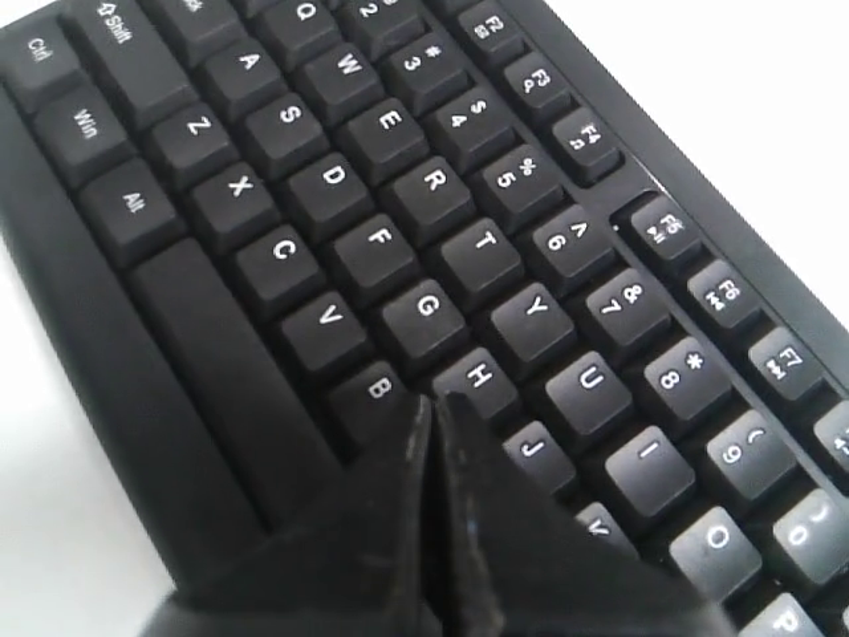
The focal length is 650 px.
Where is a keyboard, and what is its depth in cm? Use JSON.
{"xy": [287, 215], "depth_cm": 15.1}
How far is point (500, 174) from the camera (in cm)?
15.3
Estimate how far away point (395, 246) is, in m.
0.147
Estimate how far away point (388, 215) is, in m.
0.149
